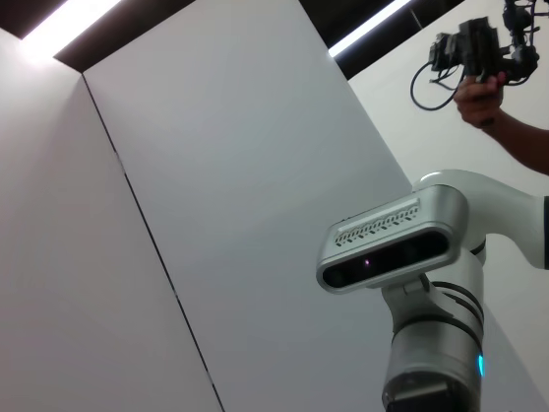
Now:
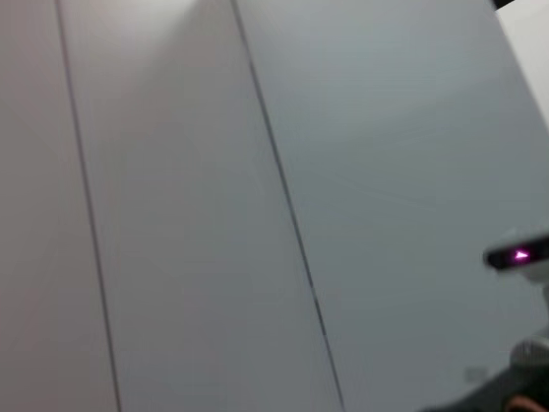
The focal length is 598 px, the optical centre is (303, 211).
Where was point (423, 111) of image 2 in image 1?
[308, 206]
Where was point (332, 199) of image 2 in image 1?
[230, 306]
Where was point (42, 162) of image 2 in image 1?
out of view
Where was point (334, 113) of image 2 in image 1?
[219, 217]
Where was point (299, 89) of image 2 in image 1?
[179, 196]
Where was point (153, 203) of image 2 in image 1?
[39, 357]
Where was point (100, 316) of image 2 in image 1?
out of view
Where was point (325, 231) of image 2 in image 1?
[228, 340]
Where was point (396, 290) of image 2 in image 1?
[311, 391]
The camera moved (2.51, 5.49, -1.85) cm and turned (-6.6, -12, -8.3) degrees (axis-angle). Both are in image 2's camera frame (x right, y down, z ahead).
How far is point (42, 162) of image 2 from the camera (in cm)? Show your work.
Match in image 1: out of view, so can't triangulate
Depth: about 59.2 cm
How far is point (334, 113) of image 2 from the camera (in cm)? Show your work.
Match in image 1: (219, 217)
Lens distortion: small
With the camera's turn undone = (219, 217) rotated by (6.6, 12, 8.3) degrees = (349, 145)
Shift in y = 145 - 113 = 32 px
Pixels from centre = 145 - 211 = -66 px
Depth = (focal length * move down - pixels from centre * move ahead) / shift = (598 * 5.49 - (-66) * (-1.85)) / 32 = (3283.02 - 122.1) / 32 = 3160.92 / 32 = 98.8 cm
